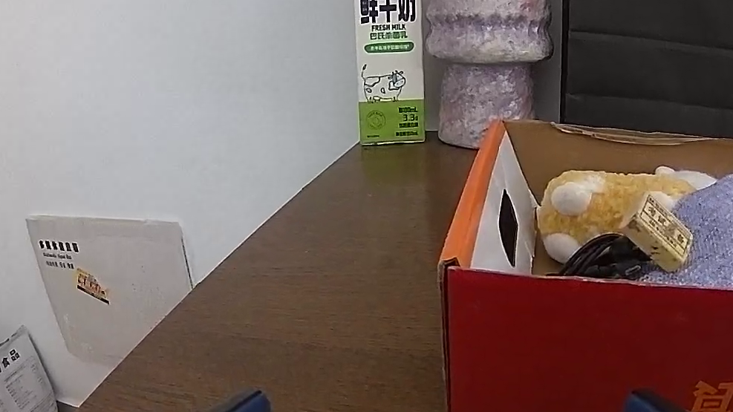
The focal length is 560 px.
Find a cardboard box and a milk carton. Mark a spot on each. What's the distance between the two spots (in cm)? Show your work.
Cardboard box: pixel (545, 355), depth ≈ 17.9 cm
Milk carton: pixel (388, 3), depth ≈ 53.9 cm
Offset in the image plane ≈ 31.4 cm
Depth offset = 53.9 - 17.9 = 36.0 cm
Total distance = sqrt(offset in the image plane^2 + depth offset^2) = sqrt(31.4^2 + 36.0^2) = 47.8 cm
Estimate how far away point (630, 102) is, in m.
0.522
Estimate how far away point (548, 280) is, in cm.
16.6
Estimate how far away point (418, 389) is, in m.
0.232
